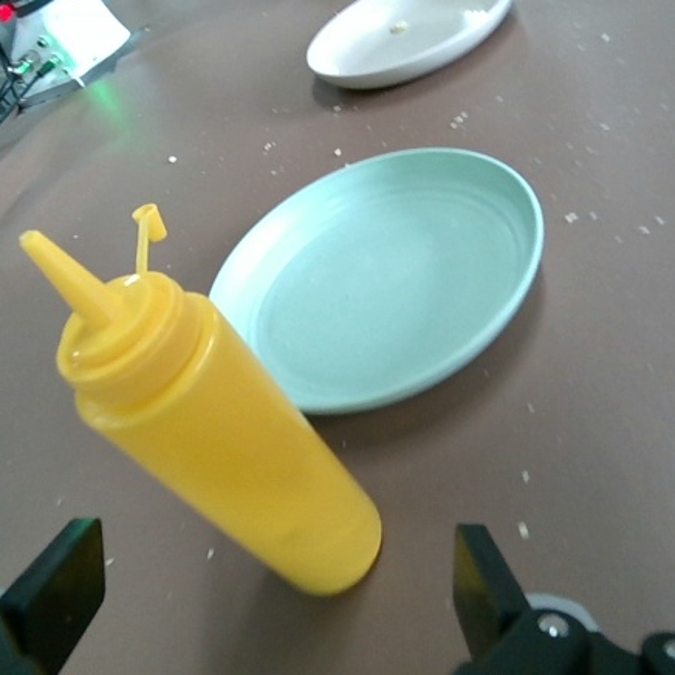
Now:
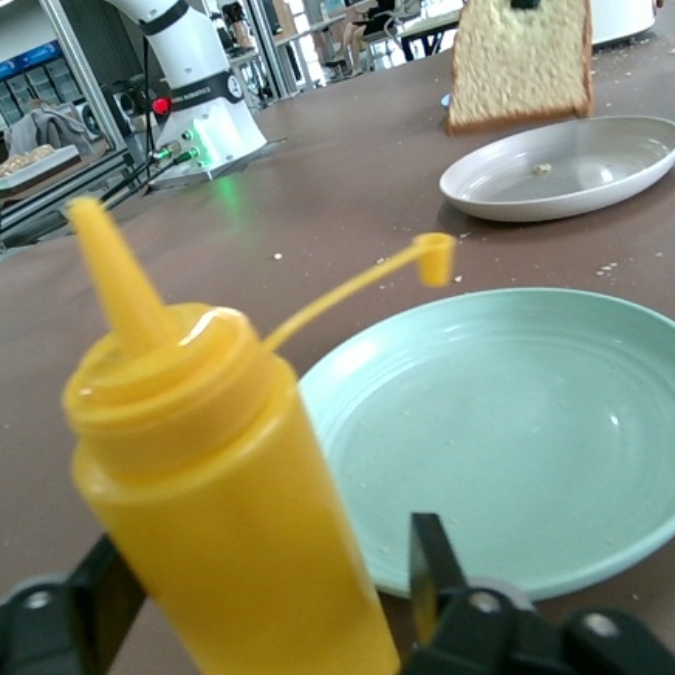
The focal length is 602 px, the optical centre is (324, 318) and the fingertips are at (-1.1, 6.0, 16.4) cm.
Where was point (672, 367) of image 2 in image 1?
[504, 199]
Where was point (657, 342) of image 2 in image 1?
[492, 182]
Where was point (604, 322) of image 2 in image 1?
[454, 173]
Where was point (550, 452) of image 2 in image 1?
[423, 285]
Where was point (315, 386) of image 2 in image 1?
[233, 273]
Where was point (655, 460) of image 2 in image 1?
[495, 274]
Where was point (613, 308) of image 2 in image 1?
[459, 160]
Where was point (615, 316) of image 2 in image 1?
[461, 166]
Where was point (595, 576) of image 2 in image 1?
[451, 366]
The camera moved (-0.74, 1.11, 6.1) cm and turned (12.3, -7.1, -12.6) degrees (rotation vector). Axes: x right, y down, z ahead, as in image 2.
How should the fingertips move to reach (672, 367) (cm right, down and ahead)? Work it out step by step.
In image 1: (504, 199)
Lens distortion: small
With the camera's turn undone = (504, 199) rotated by (-12.3, 7.1, 12.6) degrees = (594, 378)
Shift in x = 594 - 672 = -78 px
Pixels from centre = 594 - 324 = 270 px
Depth = (focal length × move right - pixels from centre × move ahead) / shift = (602 × (-0.74) - 270 × 6.1) / (-78) = (-445.48 - 1647) / (-78) = -2092.48 / (-78) = 26.8 cm
Right of the camera = (x - centre x) × depth / focal length = (672 - 324) × 26.8 / 602 = 15.5 cm
Down from the camera = (y - centre y) × depth / focal length = (367 - 318) × 26.8 / 602 = 2.2 cm
From the fingertips = (right, down, depth) - fingertips = (15.5, 2.2, 26.8) - (-1.1, 6.0, 16.4) = (16.6, -3.8, 10.4) cm
Would the fingertips close on that exact spot? no
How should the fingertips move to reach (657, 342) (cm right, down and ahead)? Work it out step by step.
In image 1: (492, 182)
Lens distortion: small
With the camera's turn undone = (492, 182) rotated by (-12.3, 7.1, 12.6) degrees = (584, 359)
Shift in x = 584 - 657 = -73 px
Pixels from centre = 584 - 324 = 260 px
Depth = (focal length × move right - pixels from centre × move ahead) / shift = (602 × (-0.74) - 260 × 6.1) / (-73) = (-445.48 - 1586) / (-73) = -2031.48 / (-73) = 27.8 cm
Right of the camera ≈ 15.5 cm
Down from the camera ≈ 1.1 cm
From the fingertips = (right, down, depth) - fingertips = (15.5, 1.1, 27.8) - (-1.1, 6.0, 16.4) = (16.6, -4.9, 11.4) cm
Would the fingertips close on that exact spot? no
